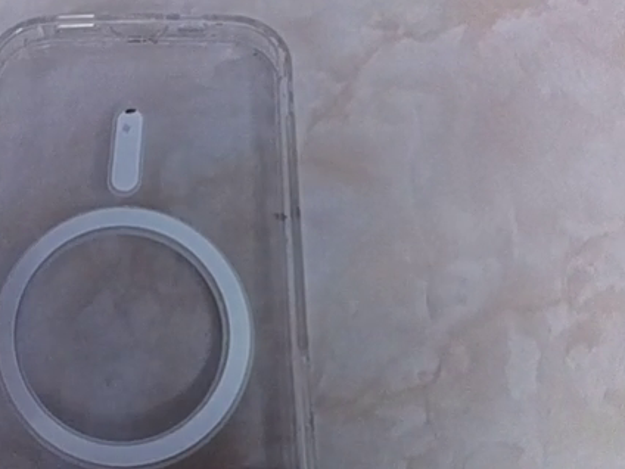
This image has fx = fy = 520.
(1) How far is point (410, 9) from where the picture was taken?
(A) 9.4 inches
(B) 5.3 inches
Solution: (B) 5.3 inches
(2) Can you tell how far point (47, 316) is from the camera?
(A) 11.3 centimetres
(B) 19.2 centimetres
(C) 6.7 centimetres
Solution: (A) 11.3 centimetres
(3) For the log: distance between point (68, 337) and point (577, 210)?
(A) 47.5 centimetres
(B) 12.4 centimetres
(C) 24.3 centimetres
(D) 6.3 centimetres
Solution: (B) 12.4 centimetres
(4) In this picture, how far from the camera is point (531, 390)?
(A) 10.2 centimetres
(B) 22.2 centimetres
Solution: (A) 10.2 centimetres
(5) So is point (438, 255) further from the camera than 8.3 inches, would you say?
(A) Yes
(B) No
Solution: (B) No
